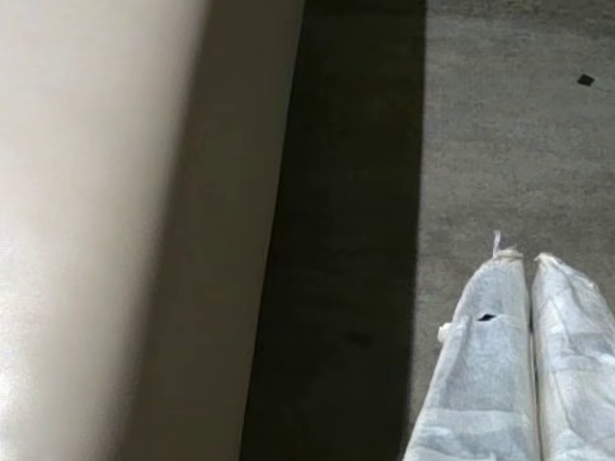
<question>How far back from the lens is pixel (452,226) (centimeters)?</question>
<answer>85.4 cm.</answer>
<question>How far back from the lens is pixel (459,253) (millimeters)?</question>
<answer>833 mm.</answer>
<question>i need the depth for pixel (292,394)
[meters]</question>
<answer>0.762 m.</answer>
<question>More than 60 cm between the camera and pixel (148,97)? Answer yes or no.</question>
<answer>No.</answer>
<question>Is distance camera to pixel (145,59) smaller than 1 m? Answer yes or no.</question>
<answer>Yes.</answer>
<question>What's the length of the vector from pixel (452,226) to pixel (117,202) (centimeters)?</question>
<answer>53.9 cm.</answer>
